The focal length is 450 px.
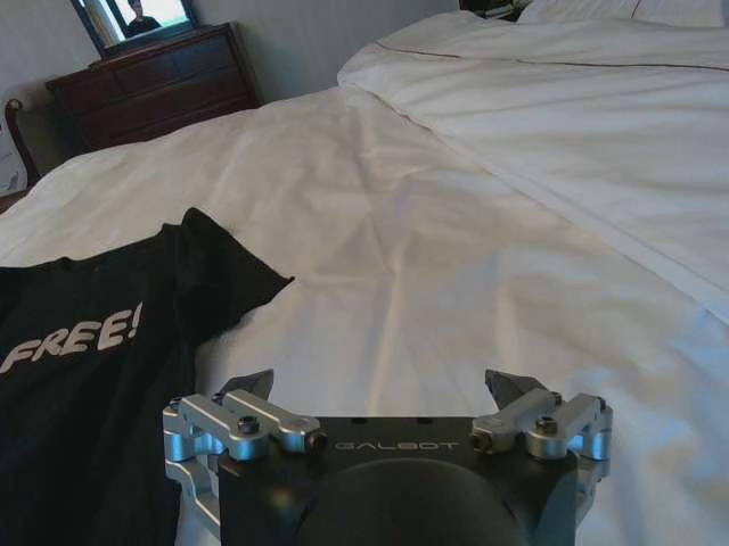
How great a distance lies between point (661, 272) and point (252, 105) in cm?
292.1

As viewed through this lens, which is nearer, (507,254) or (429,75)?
(507,254)

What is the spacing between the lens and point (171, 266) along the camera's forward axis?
586 mm

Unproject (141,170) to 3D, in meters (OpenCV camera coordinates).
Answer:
(-0.540, -0.261, 1.099)

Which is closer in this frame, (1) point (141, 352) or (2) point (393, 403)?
(2) point (393, 403)

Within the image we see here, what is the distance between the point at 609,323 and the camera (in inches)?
12.39

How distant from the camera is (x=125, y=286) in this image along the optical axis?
0.58m

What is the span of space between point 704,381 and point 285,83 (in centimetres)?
345.8

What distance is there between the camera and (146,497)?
0.935 feet

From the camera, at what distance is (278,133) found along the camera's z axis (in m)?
1.00

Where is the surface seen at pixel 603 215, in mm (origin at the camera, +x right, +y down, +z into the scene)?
(210, -51, 382)

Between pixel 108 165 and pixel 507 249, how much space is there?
1.23 metres

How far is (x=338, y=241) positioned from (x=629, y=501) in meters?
0.39

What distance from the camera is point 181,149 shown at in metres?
1.16

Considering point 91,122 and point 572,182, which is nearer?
point 572,182

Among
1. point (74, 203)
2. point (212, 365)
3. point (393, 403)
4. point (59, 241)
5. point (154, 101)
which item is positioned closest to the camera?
point (393, 403)

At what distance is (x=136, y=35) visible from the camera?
2.98 m

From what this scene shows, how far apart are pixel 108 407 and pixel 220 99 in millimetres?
2824

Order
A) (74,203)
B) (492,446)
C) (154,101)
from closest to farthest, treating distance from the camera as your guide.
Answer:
1. (492,446)
2. (74,203)
3. (154,101)

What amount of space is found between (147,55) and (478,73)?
264.8 cm

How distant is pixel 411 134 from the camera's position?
77.7 centimetres

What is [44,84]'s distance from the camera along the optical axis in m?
2.66

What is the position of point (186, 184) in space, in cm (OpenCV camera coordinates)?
(-34.9, -18.2, 89.5)
